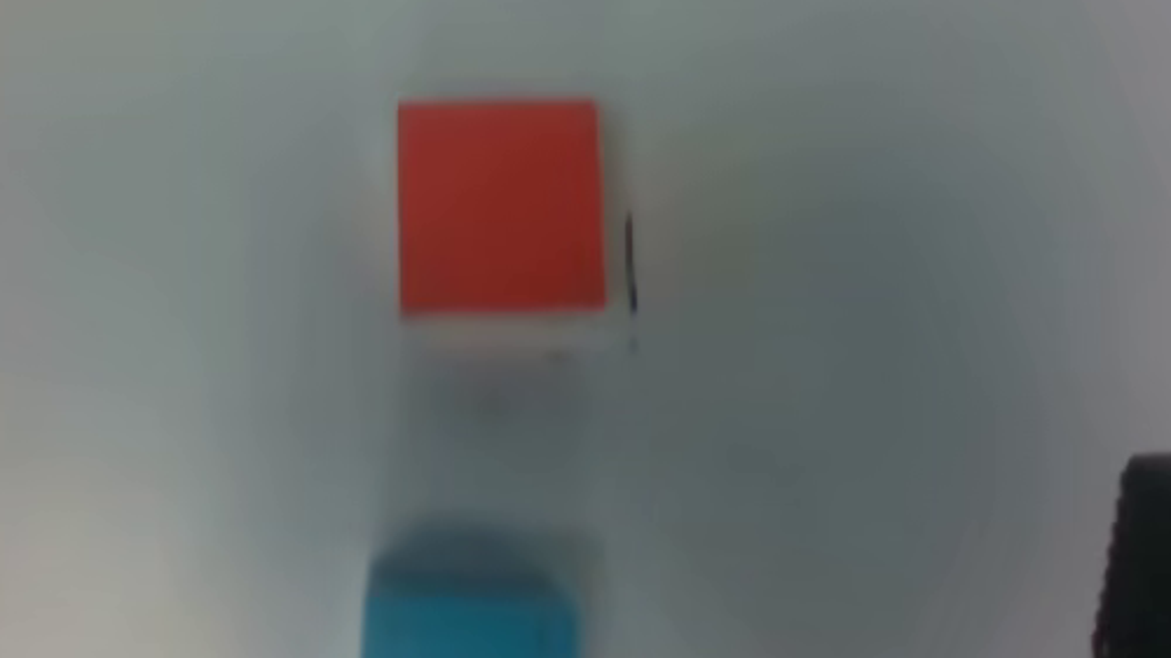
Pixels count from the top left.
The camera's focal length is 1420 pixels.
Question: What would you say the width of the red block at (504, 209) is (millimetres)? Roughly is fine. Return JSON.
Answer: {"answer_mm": 39}

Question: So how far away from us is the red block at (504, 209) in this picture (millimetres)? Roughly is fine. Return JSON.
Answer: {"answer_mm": 272}

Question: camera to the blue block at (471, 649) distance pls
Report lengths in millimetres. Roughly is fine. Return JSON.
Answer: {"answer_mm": 262}

